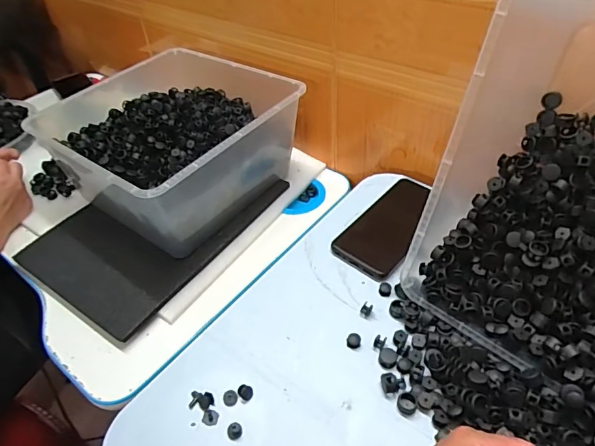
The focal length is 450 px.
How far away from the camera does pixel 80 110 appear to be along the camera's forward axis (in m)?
0.824

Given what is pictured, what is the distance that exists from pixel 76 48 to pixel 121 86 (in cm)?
37.4

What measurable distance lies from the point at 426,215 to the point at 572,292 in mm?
148

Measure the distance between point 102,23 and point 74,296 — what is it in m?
1.028

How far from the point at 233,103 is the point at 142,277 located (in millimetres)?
327

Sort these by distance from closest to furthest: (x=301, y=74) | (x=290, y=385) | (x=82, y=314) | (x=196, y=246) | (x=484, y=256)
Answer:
(x=290, y=385) → (x=484, y=256) → (x=82, y=314) → (x=196, y=246) → (x=301, y=74)

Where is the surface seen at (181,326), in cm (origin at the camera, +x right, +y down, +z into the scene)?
(-14.6, 12.9, 56.0)

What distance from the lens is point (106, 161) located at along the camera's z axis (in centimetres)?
63.2

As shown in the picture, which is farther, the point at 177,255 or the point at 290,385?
the point at 177,255

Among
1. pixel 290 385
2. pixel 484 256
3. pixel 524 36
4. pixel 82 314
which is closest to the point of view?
pixel 524 36

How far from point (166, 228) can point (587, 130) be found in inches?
18.17

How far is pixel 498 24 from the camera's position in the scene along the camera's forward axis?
13.50 inches

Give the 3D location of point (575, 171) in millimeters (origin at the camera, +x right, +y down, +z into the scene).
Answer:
(271, -50, 450)

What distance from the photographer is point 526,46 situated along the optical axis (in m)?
0.380

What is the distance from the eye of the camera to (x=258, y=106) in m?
0.735

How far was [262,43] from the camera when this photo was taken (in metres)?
0.715

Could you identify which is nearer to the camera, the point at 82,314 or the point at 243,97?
the point at 82,314

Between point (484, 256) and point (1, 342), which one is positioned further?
point (1, 342)

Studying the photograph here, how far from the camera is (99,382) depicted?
1.672 ft

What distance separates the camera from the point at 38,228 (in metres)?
0.667

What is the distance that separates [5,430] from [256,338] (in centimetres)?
54.1

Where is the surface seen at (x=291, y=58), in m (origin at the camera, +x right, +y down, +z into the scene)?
(-0.011, -0.251, 0.689)

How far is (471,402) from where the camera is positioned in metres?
0.384
